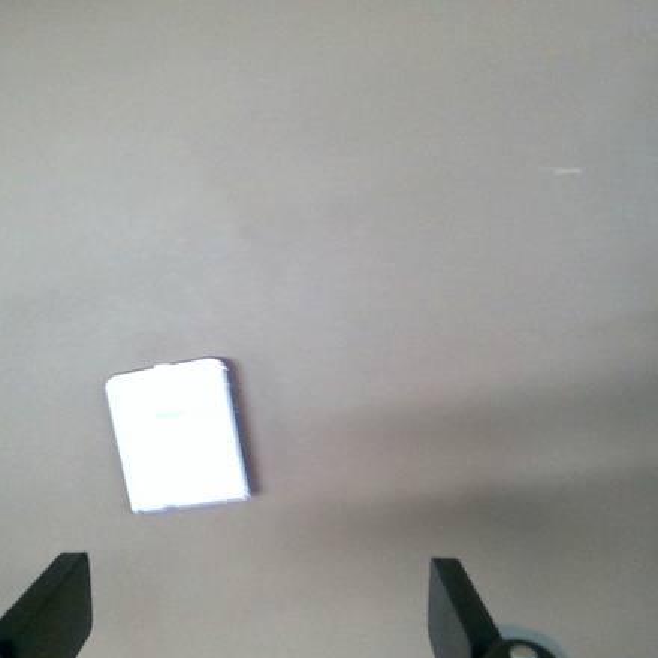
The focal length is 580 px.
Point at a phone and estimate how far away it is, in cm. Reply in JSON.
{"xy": [171, 410], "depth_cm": 36.2}
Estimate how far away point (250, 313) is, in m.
0.353
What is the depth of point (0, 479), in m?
0.378
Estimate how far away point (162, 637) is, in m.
0.371
